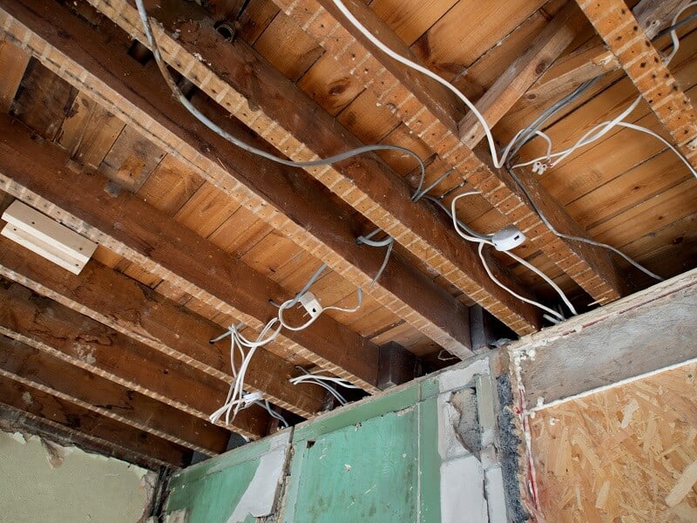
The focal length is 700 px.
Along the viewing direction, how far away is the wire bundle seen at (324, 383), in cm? 304.1
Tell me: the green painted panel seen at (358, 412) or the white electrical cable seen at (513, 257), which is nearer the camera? white electrical cable
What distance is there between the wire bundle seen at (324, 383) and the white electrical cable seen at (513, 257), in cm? 111.7
